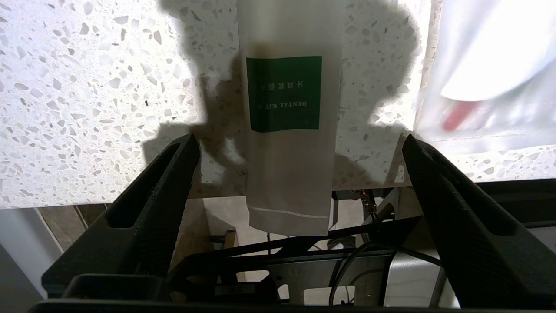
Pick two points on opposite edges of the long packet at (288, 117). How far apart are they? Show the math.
Physical span ≈ 3.8 cm
Opposite edges: (244, 117), (337, 117)
Apparent span = 337 - 244 = 93 px
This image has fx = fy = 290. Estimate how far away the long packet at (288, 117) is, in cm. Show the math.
Distance = focal length * physical span / apparent span = 290 * 3.8 / 93 = 11.8 cm
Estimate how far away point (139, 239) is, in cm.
8.4
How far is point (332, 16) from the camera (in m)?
0.103
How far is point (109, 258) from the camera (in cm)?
7.6
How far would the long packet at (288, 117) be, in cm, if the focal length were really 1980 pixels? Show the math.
Distance = focal length * physical span / apparent span = 1980 * 3.8 / 93 = 80.9 cm
